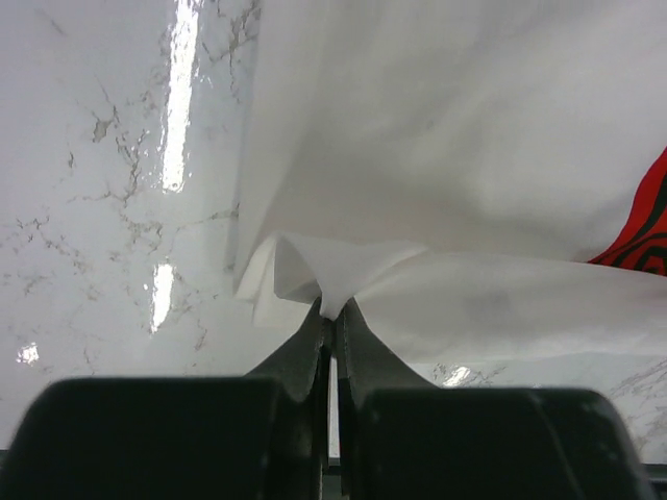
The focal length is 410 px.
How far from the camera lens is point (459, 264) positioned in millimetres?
241

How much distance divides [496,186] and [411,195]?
4.7 cm

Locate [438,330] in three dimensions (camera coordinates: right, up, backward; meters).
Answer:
(0.061, -0.049, -0.252)

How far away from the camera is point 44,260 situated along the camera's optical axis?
0.211 meters

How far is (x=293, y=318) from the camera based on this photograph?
0.259 m

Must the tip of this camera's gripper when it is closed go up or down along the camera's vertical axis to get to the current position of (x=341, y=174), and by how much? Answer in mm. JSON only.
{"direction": "up", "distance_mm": 57}

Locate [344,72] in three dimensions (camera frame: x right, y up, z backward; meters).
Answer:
(0.002, 0.077, -0.174)

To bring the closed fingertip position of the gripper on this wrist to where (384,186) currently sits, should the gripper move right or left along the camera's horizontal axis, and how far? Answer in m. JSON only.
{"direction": "right", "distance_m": 0.025}

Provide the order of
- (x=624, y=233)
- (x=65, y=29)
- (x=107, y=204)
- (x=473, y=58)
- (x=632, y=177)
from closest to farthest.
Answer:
(x=65, y=29), (x=473, y=58), (x=107, y=204), (x=632, y=177), (x=624, y=233)

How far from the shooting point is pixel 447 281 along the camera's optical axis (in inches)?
9.54

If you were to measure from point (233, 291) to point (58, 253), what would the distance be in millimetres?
92

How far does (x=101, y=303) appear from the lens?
0.765ft

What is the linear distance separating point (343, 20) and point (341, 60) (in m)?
0.015

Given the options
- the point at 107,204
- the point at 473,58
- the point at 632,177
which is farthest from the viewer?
the point at 632,177

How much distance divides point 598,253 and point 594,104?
0.337 ft

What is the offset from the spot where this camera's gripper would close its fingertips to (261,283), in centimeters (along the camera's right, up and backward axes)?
(-4.4, 0.0, -8.9)

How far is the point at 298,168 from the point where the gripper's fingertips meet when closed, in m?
0.078

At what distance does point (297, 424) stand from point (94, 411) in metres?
0.022

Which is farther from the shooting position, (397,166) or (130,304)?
(130,304)

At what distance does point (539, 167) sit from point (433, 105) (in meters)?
0.071

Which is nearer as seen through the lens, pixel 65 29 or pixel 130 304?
pixel 65 29

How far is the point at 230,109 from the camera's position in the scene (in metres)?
0.177

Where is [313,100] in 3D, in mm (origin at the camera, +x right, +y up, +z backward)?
(-11, 67, -179)

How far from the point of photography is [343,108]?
183 mm

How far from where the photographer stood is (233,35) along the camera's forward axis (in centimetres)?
16.0

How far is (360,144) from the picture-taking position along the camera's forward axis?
19.4 cm

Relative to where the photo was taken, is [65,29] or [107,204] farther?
[107,204]
